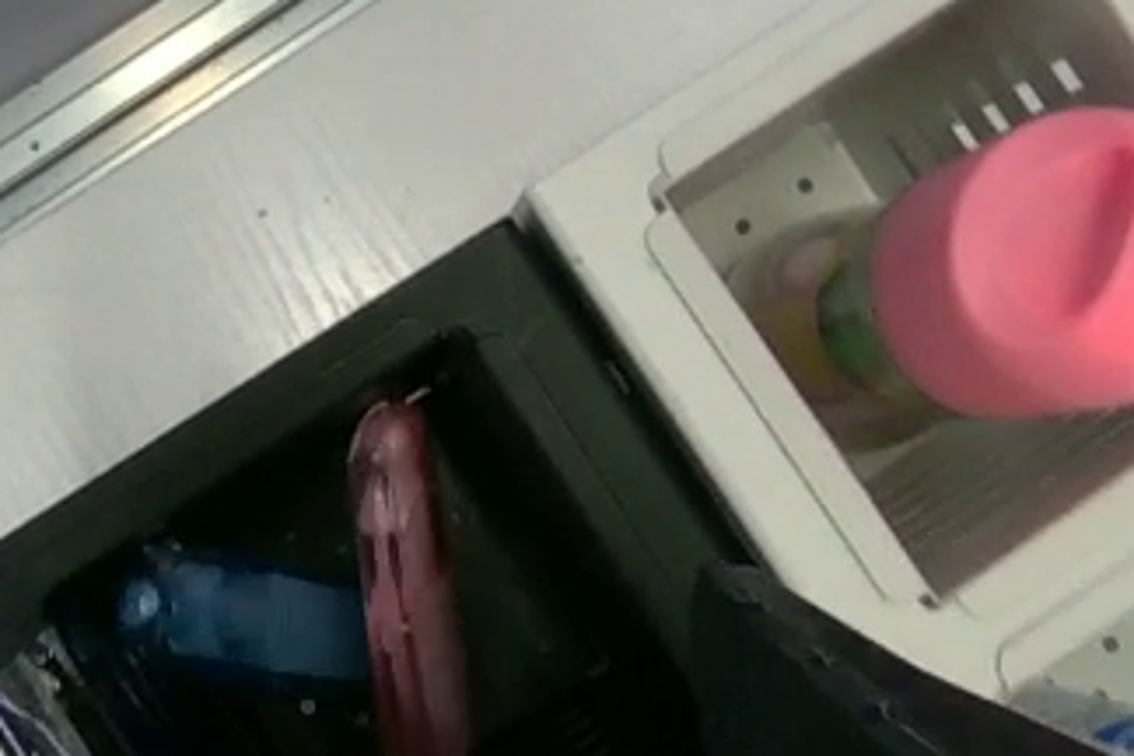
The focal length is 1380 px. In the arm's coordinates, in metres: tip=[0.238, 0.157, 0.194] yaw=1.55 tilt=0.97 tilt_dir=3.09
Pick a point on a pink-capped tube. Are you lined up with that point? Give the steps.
Pink-capped tube: at (418, 656)
Where the gripper would land, going straight down: (315, 572)
Offset right in the picture ≈ 0.018 m
Offset up in the picture ≈ -0.016 m
Picture right, in the arm's axes = (cos(yaw), sin(yaw)) = (cos(1.55), sin(1.55)) = (0.021, 1.000)
Picture up, in the arm's axes = (-sin(yaw), cos(yaw)) = (-1.000, 0.021)
Move = offset right × picture right + offset up × picture up = 0.018 × (0.021, 1.000) + (-0.016) × (-1.000, 0.021) = (0.016, 0.018) m
Target = tip + move = (0.238, 0.157) + (0.016, 0.018) = (0.254, 0.175) m
Distance to move = √(0.016² + 0.018²) = 0.024 m
Lined up (within 0.02 m)? 0.024 ≥ 0.02, so no
